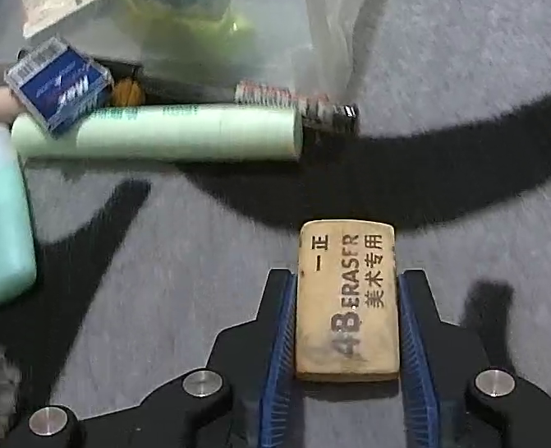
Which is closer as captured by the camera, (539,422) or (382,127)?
(539,422)

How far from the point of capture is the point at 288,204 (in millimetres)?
148

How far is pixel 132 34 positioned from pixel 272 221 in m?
0.09

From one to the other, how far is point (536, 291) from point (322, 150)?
0.250 ft

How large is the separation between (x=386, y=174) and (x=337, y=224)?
29mm

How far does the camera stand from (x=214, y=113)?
0.498 feet

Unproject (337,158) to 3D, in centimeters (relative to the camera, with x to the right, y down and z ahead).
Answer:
(1.9, -2.0, 15.3)

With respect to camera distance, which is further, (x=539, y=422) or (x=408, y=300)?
(x=408, y=300)

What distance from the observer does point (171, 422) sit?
0.07m

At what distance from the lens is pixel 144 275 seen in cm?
14.4

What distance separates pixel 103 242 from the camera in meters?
0.15

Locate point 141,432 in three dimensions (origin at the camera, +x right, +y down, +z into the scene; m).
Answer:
(-0.021, 0.033, 0.073)

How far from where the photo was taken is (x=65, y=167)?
0.562 feet

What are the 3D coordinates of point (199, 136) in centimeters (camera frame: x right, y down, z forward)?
(-2.3, -2.6, 15.2)

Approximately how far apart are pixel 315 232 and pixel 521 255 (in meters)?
0.06

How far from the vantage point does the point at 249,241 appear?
0.14 metres

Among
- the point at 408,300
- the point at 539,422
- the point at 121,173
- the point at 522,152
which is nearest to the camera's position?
the point at 539,422

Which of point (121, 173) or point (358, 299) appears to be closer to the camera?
point (358, 299)

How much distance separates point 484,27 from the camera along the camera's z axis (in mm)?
165

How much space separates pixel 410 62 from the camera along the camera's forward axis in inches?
6.56

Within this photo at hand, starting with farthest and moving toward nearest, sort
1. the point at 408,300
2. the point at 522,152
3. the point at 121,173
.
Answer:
the point at 121,173
the point at 522,152
the point at 408,300

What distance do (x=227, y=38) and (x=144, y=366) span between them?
0.10 meters

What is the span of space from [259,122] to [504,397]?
0.10m
